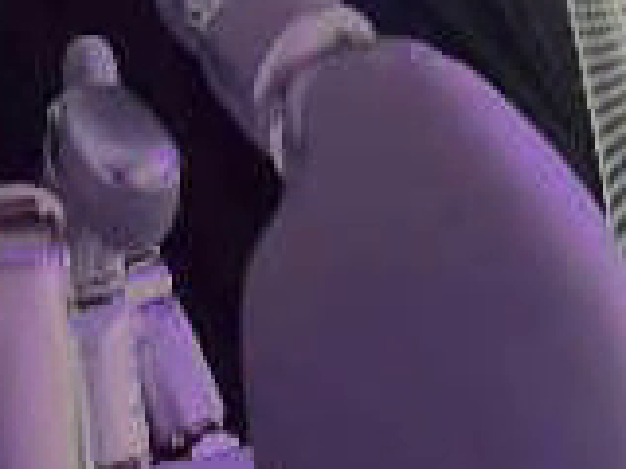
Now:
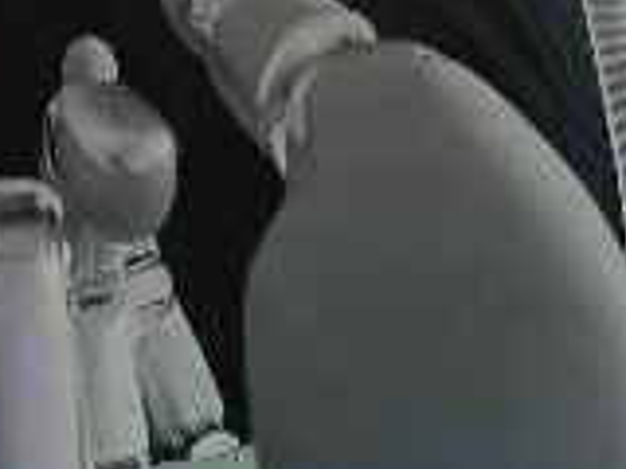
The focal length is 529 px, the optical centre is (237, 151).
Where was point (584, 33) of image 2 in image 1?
[569, 32]
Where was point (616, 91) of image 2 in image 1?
[600, 93]
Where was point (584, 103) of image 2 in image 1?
[571, 103]
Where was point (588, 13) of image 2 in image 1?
[573, 11]
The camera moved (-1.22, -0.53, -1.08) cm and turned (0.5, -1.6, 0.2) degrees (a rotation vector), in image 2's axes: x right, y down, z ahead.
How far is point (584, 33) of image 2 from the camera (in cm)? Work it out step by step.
In image 1: (569, 32)
Lens distortion: too large to triangulate
Depth by eye ≈ 149.5 cm
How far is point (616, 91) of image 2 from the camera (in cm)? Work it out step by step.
In image 1: (600, 93)
Lens distortion: too large to triangulate
Depth by eye ≈ 133.2 cm
